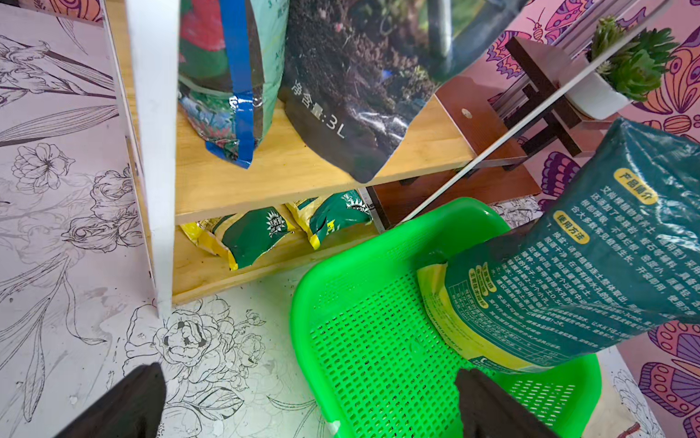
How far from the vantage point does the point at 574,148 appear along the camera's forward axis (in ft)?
1.891

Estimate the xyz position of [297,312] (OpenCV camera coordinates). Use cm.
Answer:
(-5.0, 7.9, 27.9)

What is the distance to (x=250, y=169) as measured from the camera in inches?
7.41

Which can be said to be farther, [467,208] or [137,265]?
[467,208]

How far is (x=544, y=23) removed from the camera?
2.291 ft

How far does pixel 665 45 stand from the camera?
16.00 inches

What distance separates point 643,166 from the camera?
253mm

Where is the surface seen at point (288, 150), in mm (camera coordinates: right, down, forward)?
(-45, -45, 211)

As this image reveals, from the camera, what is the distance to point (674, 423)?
631mm

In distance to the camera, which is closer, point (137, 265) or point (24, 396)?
point (24, 396)

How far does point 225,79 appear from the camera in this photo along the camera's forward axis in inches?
5.56

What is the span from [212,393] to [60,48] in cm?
47.7

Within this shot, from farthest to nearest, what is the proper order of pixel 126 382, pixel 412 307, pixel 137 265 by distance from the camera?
pixel 412 307 > pixel 137 265 > pixel 126 382

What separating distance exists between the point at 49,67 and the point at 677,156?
25.79 inches

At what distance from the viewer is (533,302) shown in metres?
0.321

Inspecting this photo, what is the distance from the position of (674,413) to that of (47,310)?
0.950 metres

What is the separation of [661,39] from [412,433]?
51.3cm

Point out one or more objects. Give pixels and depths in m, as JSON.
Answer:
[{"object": "shelf", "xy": [217, 187], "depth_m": 0.172}]
